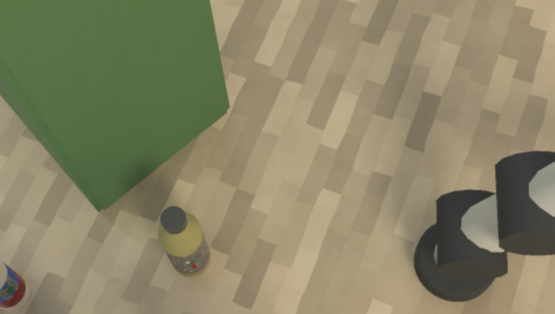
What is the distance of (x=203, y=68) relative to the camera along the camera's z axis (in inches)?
36.83

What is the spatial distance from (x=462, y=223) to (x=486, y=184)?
197mm

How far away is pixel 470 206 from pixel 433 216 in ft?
0.516

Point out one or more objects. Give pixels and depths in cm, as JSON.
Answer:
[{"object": "bottle", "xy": [184, 242], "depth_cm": 86.6}]

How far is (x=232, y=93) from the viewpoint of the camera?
3.557 ft

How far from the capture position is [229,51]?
1115 millimetres

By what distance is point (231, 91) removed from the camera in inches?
42.74

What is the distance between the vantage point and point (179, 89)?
0.928 meters

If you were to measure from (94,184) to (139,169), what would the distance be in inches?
2.99

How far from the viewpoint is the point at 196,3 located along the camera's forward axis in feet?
2.698

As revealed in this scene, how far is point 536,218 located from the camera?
719 mm

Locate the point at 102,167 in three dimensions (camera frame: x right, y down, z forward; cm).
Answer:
(-22.0, 1.3, 92.8)

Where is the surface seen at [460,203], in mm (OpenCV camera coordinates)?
(203, 52, 847)

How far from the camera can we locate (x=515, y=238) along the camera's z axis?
2.415 ft
